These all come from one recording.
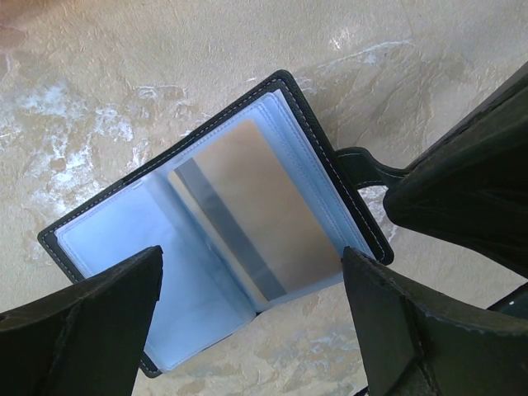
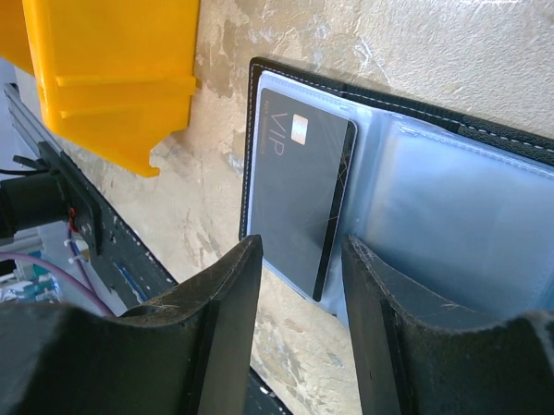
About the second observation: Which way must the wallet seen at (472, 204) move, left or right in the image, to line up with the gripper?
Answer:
left
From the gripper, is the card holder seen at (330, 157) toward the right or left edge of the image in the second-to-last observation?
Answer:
right
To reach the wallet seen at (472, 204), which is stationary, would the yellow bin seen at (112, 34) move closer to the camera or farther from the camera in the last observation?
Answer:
closer
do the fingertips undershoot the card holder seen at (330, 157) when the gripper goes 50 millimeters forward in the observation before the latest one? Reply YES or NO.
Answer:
NO.
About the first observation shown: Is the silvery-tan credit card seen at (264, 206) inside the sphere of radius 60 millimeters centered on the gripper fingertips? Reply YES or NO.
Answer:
YES.
